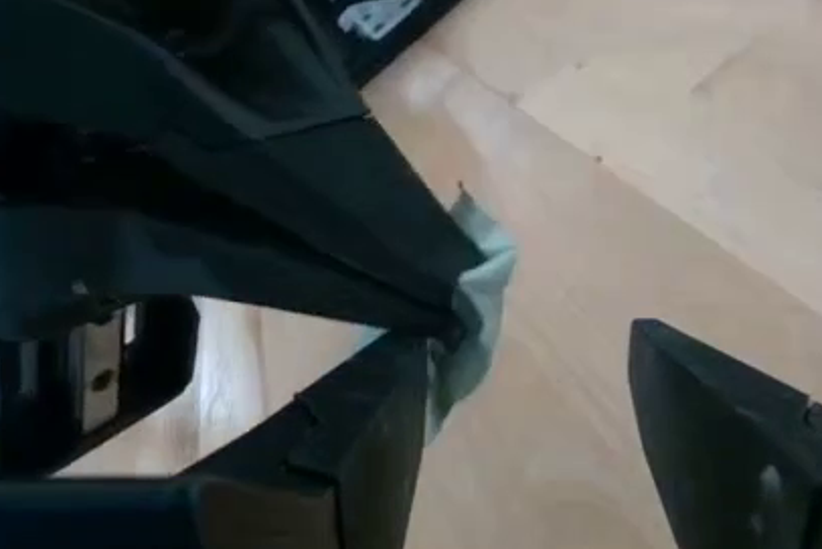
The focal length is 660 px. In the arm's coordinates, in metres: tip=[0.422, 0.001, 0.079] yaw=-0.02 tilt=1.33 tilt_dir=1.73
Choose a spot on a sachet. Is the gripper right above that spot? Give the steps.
Sachet: pixel (484, 302)
Spot straight below the gripper: (524, 346)
Error right in the image ≈ 0.000 m
Error up in the image ≈ -0.001 m
Image right, in the arm's axes = (cos(yaw), sin(yaw)) = (cos(-0.02), sin(-0.02)) = (1.000, -0.020)
Image up, in the arm's axes = (-sin(yaw), cos(yaw)) = (0.020, 1.000)
Move = error right · image right + error up · image up = 0.000 · (1.000, -0.020) + (-0.001) · (0.020, 1.000) = (0.000, -0.001) m
Target = tip + move = (0.422, 0.001) + (0.000, -0.001) = (0.422, 0.000) m
Length of the move = √(0.000² + (-0.001)²) = 0.001 m
Lined up (within 0.02 m)? 0.001 < 0.02, so yes
